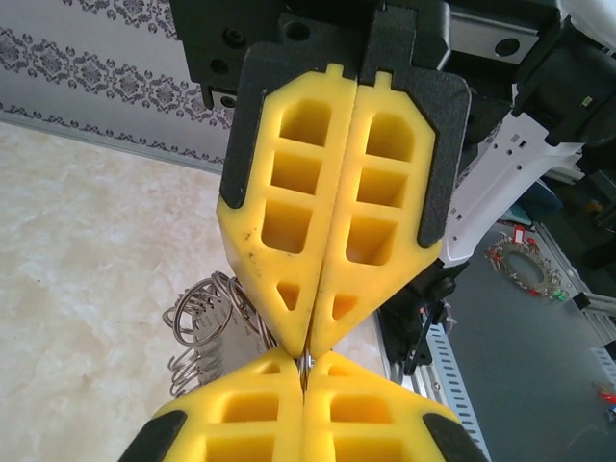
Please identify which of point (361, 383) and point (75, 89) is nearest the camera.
point (361, 383)
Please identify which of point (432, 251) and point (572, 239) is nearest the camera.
point (432, 251)
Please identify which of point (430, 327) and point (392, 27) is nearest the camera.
point (392, 27)
